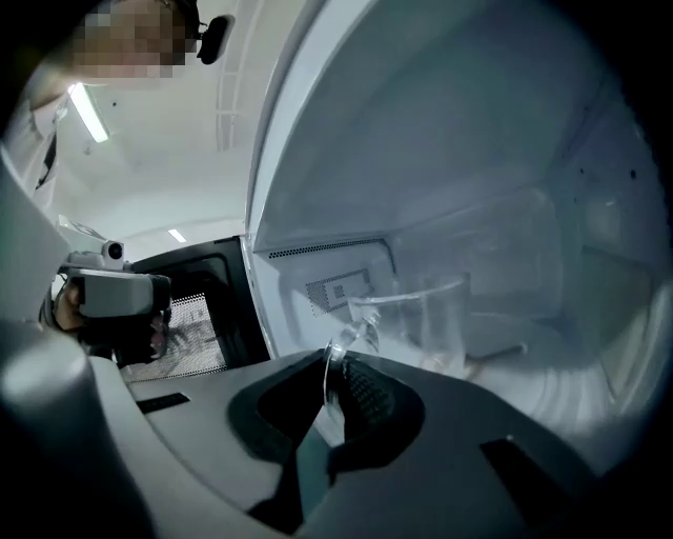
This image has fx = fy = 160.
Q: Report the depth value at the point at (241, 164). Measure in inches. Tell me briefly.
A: From where the picture was taken, the point at (241, 164) is about 82.4 in away.
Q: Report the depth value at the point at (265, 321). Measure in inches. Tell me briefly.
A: From where the picture was taken, the point at (265, 321) is about 7.7 in away.
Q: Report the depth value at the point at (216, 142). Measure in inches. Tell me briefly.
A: From where the picture was taken, the point at (216, 142) is about 65.2 in away.
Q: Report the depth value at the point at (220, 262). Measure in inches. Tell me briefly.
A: From where the picture was taken, the point at (220, 262) is about 6.9 in away.
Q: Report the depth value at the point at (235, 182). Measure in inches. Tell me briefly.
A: From where the picture was taken, the point at (235, 182) is about 82.8 in away.
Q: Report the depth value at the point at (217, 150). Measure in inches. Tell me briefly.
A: From where the picture was taken, the point at (217, 150) is about 70.3 in away.
